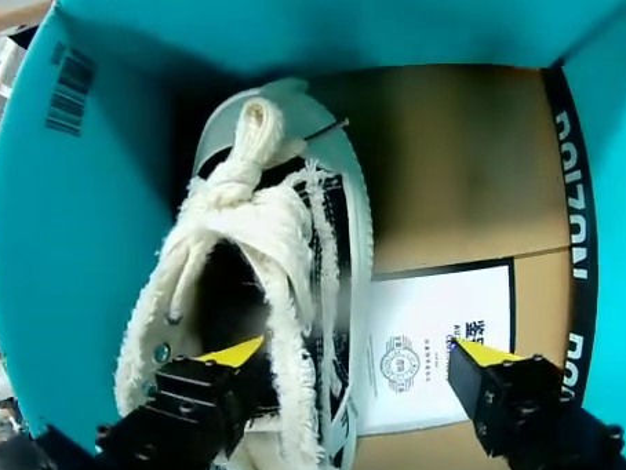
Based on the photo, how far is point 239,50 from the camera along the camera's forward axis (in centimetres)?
13.8

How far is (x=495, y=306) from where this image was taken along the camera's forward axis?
0.506ft

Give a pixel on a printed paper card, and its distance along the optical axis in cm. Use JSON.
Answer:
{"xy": [429, 346], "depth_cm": 16.4}

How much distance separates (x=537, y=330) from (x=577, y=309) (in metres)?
0.033

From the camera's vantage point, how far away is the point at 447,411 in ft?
0.518

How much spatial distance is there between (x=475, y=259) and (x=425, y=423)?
0.398ft

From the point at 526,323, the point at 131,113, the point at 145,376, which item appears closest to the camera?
the point at 145,376

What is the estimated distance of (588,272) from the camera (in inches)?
4.66

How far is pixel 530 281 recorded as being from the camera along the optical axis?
0.486 feet

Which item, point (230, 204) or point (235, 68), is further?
point (235, 68)

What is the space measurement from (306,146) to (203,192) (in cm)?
4.8

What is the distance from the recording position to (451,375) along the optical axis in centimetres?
9.8

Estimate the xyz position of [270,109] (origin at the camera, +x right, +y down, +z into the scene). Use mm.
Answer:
(-17, -48, 104)

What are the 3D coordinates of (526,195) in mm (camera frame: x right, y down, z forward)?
(136, -27, 149)

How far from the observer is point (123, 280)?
0.382 feet

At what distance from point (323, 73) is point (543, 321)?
227mm

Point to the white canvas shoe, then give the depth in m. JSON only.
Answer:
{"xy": [272, 312], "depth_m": 0.087}

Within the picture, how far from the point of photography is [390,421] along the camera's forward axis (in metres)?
0.166

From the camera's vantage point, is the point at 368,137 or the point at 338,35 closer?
the point at 338,35
